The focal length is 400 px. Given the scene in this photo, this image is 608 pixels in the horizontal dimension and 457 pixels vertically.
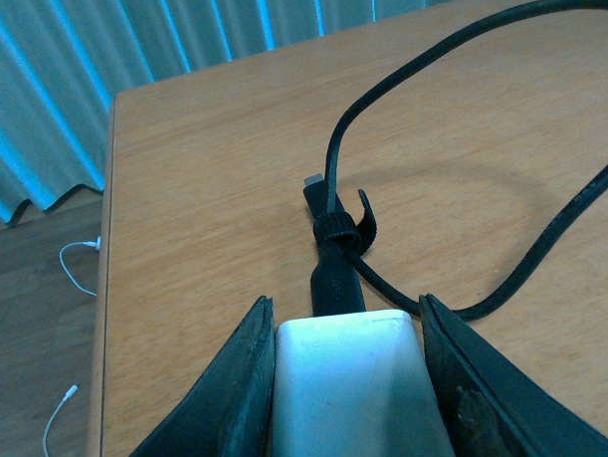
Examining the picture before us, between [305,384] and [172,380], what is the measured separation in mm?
48

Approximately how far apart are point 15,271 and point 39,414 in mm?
452

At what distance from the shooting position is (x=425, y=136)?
18.4 cm

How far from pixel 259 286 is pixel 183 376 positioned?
0.04 metres

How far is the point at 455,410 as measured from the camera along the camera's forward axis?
73 millimetres

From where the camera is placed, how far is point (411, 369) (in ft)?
0.27

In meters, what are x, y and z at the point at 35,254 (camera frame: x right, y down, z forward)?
(-0.694, 0.067, 1.016)

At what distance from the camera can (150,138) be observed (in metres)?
0.23

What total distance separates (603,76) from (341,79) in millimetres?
138

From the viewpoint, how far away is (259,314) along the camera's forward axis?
3.67 inches

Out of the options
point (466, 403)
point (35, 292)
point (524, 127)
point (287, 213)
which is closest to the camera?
point (466, 403)

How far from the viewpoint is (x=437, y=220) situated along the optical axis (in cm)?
14.2

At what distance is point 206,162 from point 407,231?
0.352 feet

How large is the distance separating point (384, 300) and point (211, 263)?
6.1cm

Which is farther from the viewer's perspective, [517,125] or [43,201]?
[43,201]

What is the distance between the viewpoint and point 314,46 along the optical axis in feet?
1.00

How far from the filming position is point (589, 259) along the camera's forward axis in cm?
11.8

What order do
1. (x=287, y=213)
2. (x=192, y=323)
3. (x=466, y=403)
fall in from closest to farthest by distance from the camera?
(x=466, y=403) → (x=192, y=323) → (x=287, y=213)

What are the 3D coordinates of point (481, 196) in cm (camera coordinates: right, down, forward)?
(6.6, -1.2, 14.8)

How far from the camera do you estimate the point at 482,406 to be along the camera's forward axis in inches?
2.58

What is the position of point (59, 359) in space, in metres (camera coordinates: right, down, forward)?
(-0.476, 0.255, 0.759)

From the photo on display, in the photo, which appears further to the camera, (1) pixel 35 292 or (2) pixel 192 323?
(1) pixel 35 292
